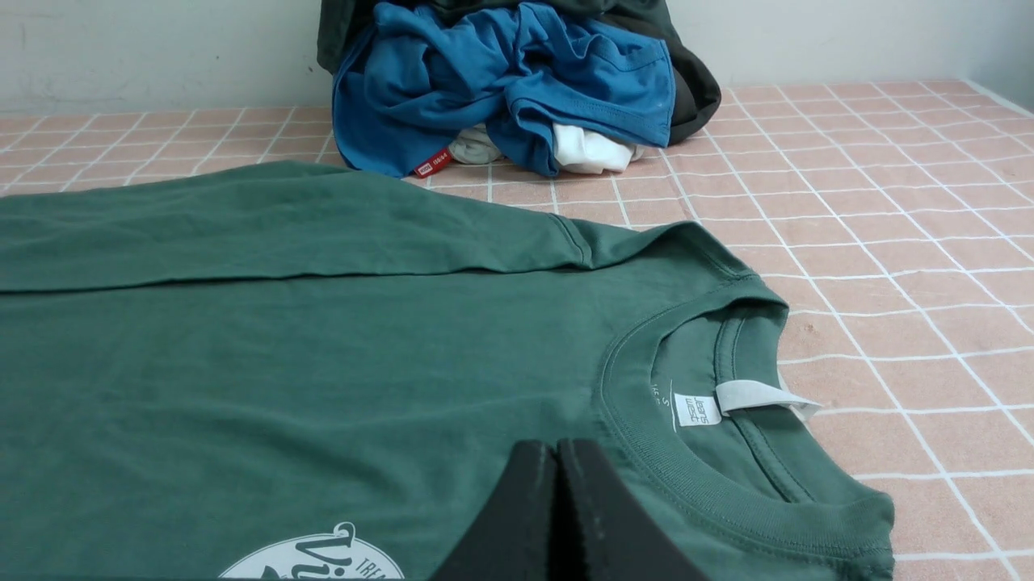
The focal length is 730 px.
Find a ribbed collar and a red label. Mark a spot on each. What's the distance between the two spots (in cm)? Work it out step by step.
Ribbed collar: at (613, 396), depth ≈ 35.0 cm
Red label: at (434, 165), depth ≈ 58.7 cm
Offset across the image ≈ 19.5 cm
Depth offset = 58.7 − 35.0 = 23.7 cm
Straight-line distance = √(offset across the image² + depth offset²) = √(19.5² + 23.7²) = 30.7 cm
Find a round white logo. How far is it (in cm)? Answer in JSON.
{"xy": [311, 556], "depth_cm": 28.7}
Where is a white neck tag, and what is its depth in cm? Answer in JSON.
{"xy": [699, 410], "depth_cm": 34.7}
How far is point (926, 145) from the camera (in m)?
0.604
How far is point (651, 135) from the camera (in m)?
0.575
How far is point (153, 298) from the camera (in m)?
0.441
